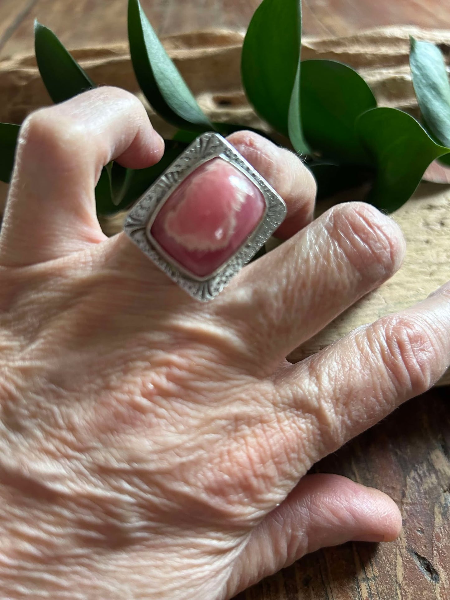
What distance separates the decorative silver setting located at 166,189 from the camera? Around 151 millimeters.
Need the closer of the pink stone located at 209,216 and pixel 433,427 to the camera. The pink stone located at 209,216.
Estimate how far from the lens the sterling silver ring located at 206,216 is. Around 148 millimeters.
